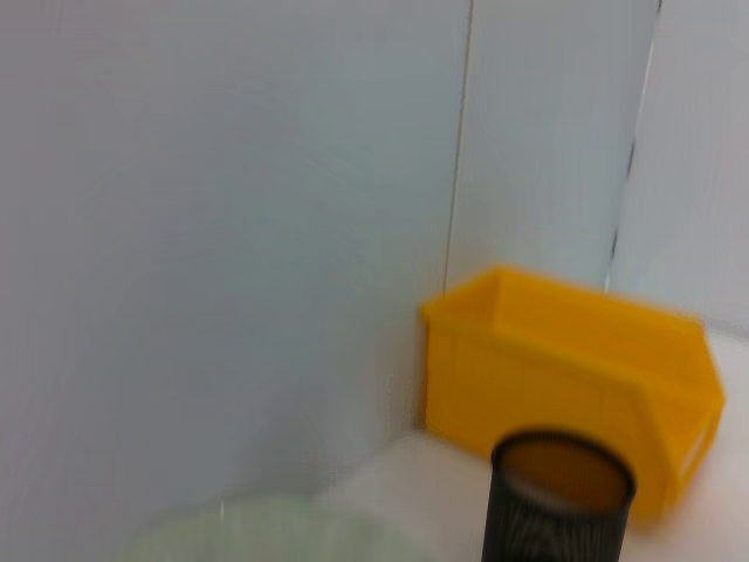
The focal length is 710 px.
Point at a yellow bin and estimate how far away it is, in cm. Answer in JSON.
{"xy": [531, 351], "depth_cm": 51.0}
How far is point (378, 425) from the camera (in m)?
0.586
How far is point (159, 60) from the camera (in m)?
0.338
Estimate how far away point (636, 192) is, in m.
0.898
